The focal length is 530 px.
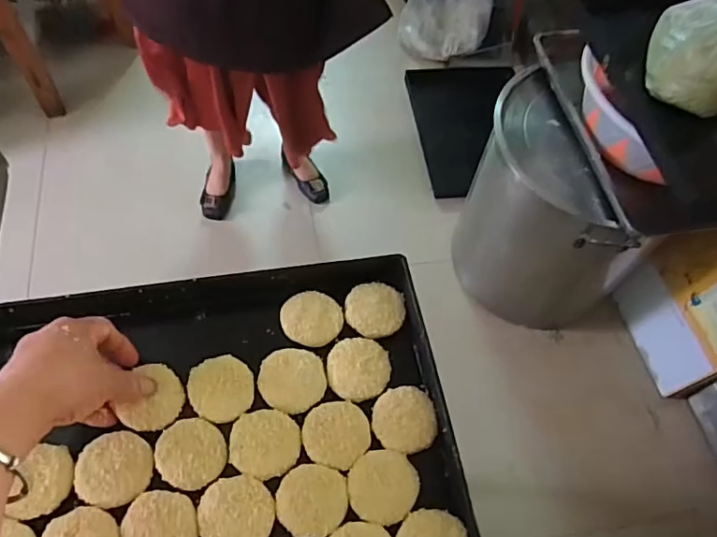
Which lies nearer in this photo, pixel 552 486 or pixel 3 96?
pixel 552 486

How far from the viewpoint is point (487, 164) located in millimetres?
1270

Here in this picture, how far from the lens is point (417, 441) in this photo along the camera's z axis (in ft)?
1.476

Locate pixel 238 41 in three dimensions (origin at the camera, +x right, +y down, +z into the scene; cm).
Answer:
(-24.4, -45.7, 111.1)

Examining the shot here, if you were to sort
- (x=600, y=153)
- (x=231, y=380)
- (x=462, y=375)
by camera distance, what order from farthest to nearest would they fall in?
(x=462, y=375)
(x=600, y=153)
(x=231, y=380)

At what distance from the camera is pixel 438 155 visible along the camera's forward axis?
171.8cm

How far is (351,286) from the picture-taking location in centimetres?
53.2

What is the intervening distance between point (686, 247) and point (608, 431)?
50.6cm

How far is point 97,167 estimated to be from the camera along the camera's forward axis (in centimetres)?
162.8

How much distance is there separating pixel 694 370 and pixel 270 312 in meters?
1.208

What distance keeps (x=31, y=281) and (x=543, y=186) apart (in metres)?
1.314

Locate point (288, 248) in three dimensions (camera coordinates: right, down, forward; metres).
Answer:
(-0.202, -0.054, 1.535)

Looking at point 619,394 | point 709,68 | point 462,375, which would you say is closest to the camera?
point 709,68

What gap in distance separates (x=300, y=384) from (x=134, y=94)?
1652 millimetres

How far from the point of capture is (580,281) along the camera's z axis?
1320mm

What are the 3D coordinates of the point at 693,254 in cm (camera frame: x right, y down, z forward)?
(80.7, -2.9, 128.5)

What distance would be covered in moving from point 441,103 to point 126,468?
1.578 m

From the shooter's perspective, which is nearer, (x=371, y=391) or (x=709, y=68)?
(x=371, y=391)

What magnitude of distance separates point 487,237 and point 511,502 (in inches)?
29.99

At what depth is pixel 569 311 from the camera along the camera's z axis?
1441 mm

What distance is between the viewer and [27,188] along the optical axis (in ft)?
4.861

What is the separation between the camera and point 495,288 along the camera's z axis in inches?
56.18

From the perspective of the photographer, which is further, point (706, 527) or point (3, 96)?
point (3, 96)
